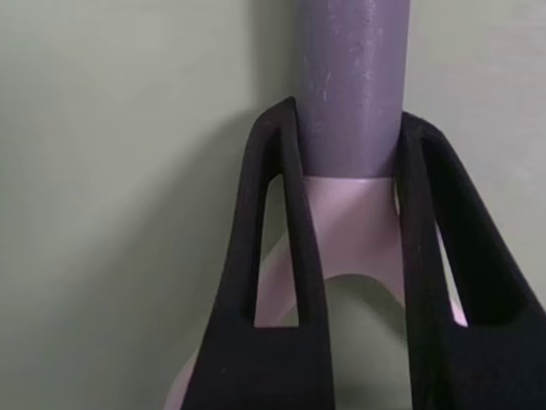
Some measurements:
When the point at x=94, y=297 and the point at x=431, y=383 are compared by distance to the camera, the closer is the point at x=431, y=383.
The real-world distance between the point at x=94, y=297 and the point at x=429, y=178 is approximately three inches.
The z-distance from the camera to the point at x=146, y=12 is five inches.
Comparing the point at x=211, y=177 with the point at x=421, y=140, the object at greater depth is the point at x=211, y=177.
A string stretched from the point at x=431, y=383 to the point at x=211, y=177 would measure three inches.
